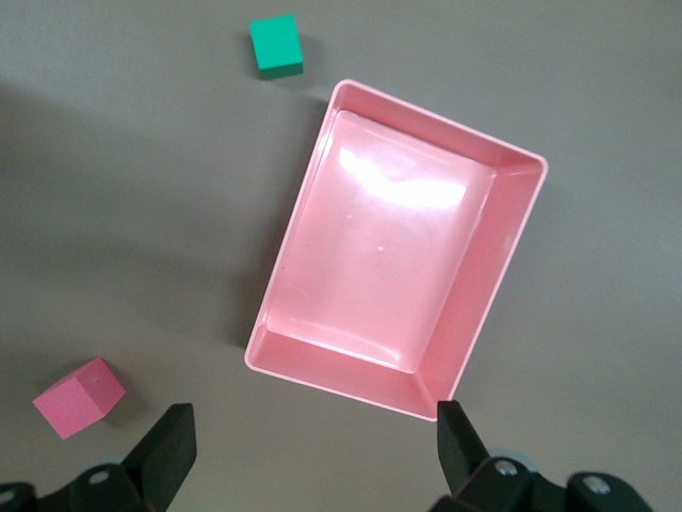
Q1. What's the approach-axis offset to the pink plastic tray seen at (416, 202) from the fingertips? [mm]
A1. 378

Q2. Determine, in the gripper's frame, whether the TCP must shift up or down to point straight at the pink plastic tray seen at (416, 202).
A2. up

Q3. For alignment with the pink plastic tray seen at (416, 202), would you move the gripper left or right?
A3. right

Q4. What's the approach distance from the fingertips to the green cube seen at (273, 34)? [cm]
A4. 30.7

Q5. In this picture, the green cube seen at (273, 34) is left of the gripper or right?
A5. left

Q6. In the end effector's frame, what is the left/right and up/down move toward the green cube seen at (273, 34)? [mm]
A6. left 61 and up 264

